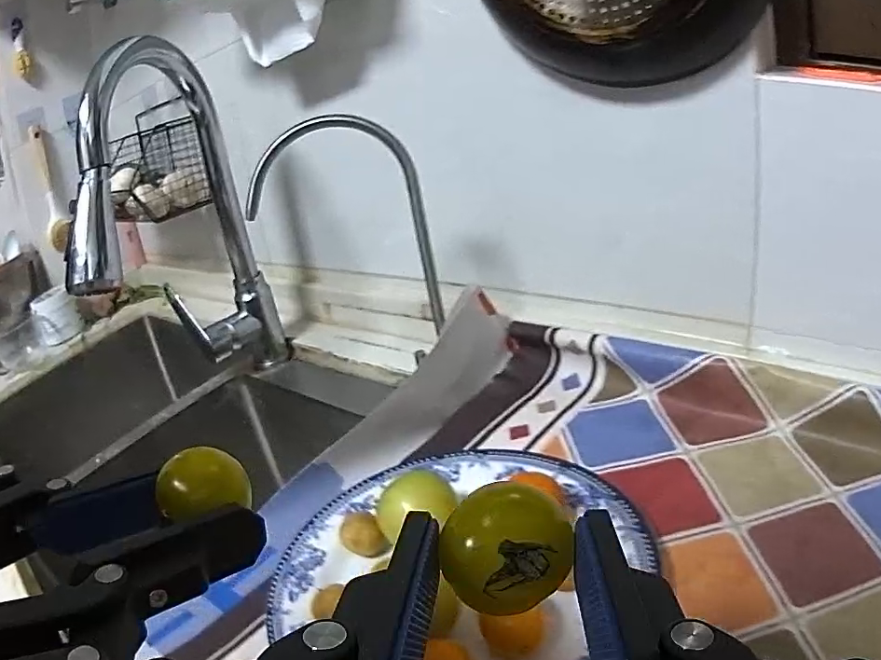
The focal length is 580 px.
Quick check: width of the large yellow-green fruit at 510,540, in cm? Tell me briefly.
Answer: 2.9 cm wide.
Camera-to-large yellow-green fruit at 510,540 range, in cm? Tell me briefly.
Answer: Maybe 11.6 cm.
